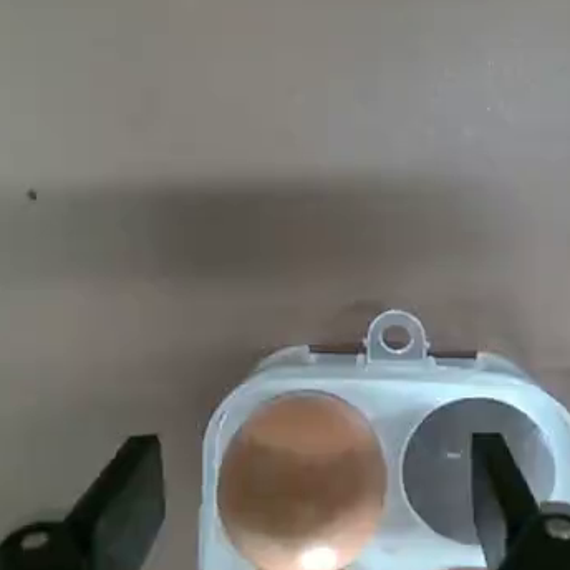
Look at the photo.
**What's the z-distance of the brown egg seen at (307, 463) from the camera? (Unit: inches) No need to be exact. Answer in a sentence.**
The brown egg seen at (307, 463) is at a depth of 6 in.

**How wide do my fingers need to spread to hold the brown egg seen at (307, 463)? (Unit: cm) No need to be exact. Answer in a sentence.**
The width across the brown egg seen at (307, 463) works out to 4 cm.

